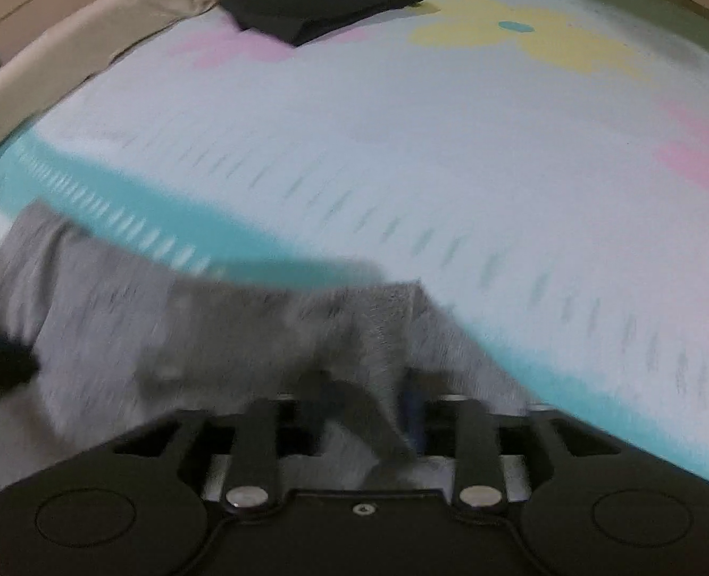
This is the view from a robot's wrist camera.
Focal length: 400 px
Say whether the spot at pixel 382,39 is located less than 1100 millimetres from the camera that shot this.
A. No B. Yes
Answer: B
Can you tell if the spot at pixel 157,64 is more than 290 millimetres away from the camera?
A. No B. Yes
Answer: B
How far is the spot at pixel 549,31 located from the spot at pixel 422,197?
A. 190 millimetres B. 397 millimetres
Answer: B
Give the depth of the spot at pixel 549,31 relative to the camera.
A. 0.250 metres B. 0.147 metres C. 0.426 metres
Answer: C
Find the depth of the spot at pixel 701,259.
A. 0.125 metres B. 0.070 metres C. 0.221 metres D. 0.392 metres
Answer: C
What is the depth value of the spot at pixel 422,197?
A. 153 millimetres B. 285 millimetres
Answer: B
